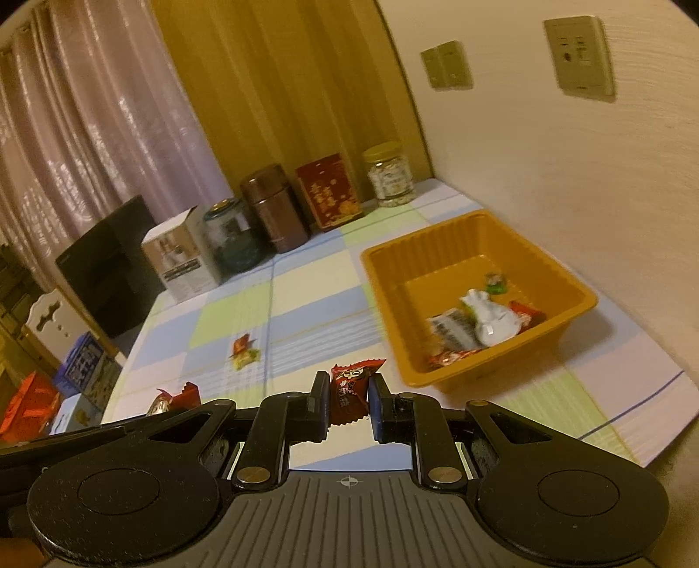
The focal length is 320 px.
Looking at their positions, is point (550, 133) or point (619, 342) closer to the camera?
point (619, 342)

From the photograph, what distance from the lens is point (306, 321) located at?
51.5 cm

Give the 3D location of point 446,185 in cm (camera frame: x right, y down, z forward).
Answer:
(24.4, -29.1, 74.6)

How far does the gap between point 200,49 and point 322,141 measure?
15.57 inches

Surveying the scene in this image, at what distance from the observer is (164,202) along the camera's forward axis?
4.792 feet

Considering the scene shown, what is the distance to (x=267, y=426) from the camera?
7.7 centimetres

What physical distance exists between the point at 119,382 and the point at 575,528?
0.752m

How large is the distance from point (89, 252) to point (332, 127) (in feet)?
2.735

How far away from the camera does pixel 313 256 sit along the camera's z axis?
0.685 m

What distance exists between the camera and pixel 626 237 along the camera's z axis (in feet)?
0.847

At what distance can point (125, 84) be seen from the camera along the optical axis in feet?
3.508

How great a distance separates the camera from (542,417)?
0.257 metres

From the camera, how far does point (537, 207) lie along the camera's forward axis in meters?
0.422

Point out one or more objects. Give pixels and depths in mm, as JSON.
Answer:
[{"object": "small dark red candy", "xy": [350, 386], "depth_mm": 130}, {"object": "dark chair", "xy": [109, 267], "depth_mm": 839}]

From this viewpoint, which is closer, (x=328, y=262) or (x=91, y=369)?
(x=328, y=262)

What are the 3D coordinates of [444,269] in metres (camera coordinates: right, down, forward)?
(0.149, -0.051, 0.489)

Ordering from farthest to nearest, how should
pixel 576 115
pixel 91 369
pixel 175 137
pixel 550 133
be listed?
pixel 175 137 > pixel 91 369 > pixel 550 133 > pixel 576 115

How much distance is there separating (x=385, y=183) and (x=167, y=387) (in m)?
0.617
